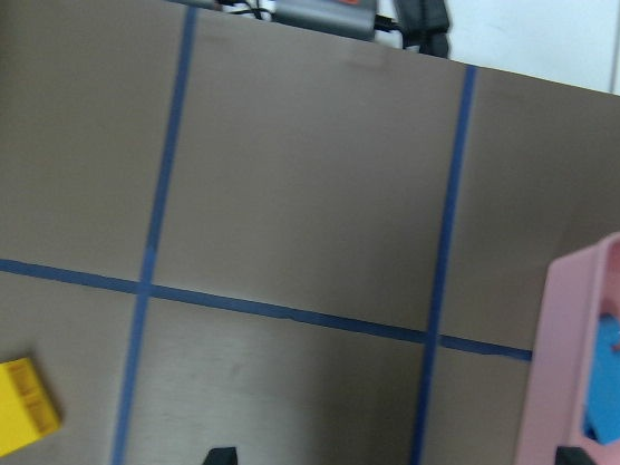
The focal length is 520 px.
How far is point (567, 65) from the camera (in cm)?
53.0
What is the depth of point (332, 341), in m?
0.432
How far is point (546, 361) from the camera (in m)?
0.411
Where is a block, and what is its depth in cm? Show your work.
Location: (28, 415)
Edge pixels: (30, 359), (30, 443)
Apparent size = 443 - 359 = 84 px
Actual size ≈ 6.6 cm
Distance from the camera = focal length × actual size / apparent size = 520 × 6.6 / 84 = 40.9 cm
